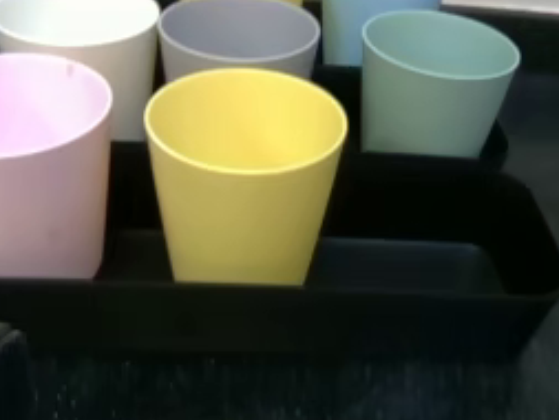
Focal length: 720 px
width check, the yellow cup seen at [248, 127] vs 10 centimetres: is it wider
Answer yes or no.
no

